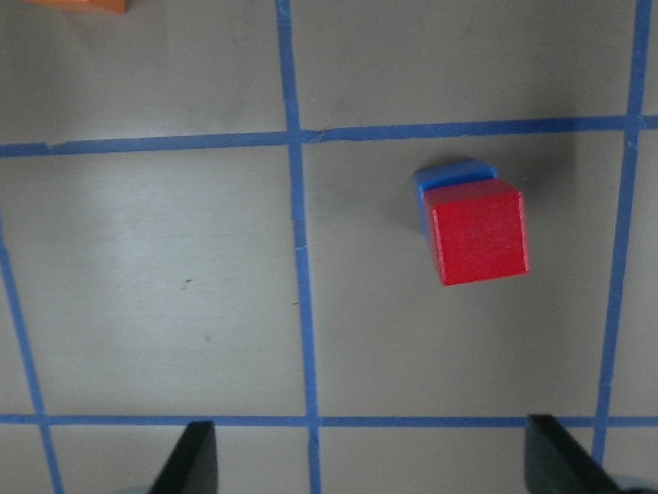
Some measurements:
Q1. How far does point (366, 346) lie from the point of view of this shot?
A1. 16.3 in

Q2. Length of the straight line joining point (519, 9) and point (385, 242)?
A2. 7.2 in

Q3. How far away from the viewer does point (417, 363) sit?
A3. 16.3 in

